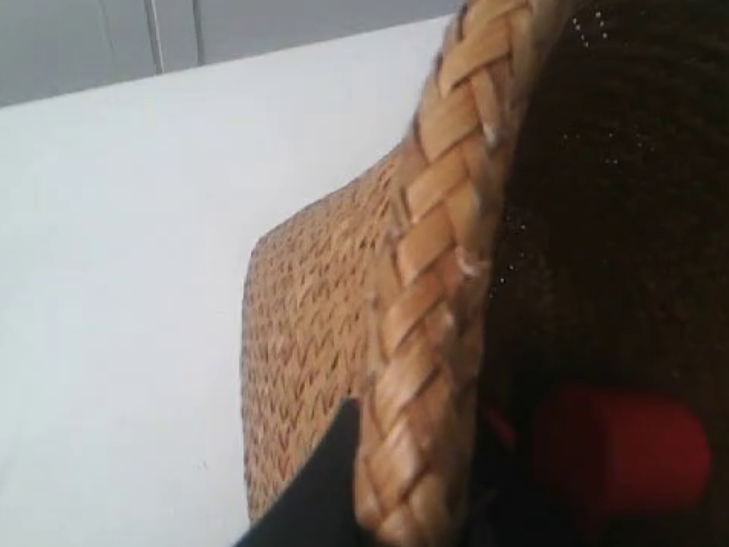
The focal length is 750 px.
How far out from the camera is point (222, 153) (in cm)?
62.9

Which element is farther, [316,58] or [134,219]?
[316,58]

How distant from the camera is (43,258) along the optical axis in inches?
21.52

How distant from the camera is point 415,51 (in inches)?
29.06

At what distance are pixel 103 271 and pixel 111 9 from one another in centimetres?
25.2

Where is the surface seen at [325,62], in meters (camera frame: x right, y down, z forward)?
(-0.037, -0.203, 0.721)

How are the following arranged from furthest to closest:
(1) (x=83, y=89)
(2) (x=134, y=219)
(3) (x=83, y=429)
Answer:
(1) (x=83, y=89)
(2) (x=134, y=219)
(3) (x=83, y=429)

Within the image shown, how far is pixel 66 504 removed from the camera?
43.2 cm

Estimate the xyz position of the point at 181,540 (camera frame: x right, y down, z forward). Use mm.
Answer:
(-99, 145, 423)

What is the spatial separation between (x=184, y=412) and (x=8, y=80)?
372 millimetres

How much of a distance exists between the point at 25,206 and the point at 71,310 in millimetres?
112

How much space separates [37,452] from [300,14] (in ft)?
1.627

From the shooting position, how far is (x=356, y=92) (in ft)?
2.274

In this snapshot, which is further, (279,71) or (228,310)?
(279,71)

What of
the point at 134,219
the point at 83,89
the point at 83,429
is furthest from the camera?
the point at 83,89

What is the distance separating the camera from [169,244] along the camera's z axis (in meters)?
0.562

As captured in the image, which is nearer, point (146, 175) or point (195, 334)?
point (195, 334)

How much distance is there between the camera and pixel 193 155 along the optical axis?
62.6 cm

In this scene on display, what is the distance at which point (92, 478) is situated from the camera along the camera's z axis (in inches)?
17.45

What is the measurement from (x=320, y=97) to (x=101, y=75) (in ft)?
0.667

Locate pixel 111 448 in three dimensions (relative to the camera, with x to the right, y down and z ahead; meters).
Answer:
(-0.148, 0.102, 0.456)

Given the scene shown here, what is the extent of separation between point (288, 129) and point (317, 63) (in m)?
0.102

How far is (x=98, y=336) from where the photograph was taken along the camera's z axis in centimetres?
50.7
